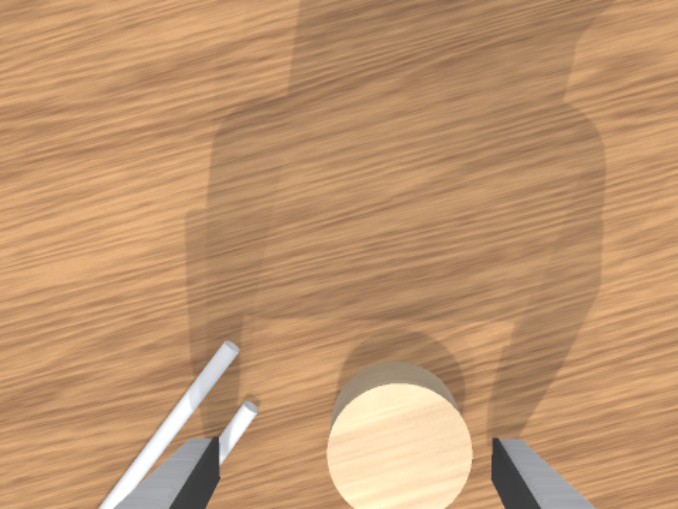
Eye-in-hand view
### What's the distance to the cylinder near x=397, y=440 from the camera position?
I'd estimate 14.2 centimetres.

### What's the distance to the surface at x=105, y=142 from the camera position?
I'd estimate 16.0 centimetres.

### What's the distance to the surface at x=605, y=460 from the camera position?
I'd estimate 16.1 centimetres.

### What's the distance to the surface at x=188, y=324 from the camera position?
I'd estimate 16.4 centimetres.

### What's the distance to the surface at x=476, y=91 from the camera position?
I'd estimate 15.3 centimetres.

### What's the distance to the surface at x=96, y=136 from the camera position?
I'd estimate 16.0 centimetres.

